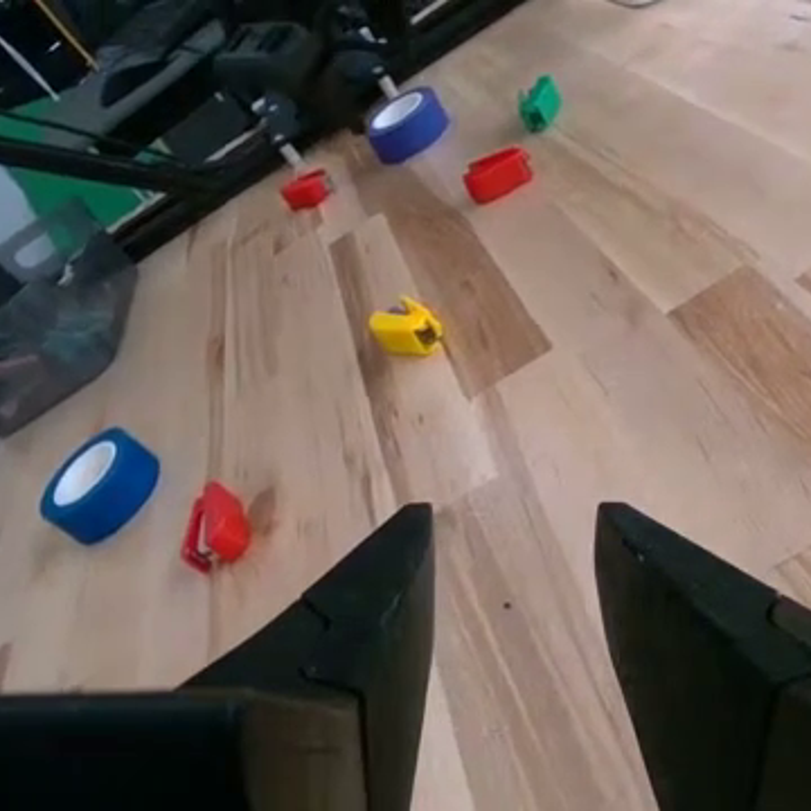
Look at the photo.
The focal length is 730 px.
Which direction, as seen by the camera, would carry the yellow stapler toward the blue tape roll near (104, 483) rather than away from it: left or right?
=> left
If the blue tape roll is the target, which direction of camera turn would worsen the aim, left or right?
=> right
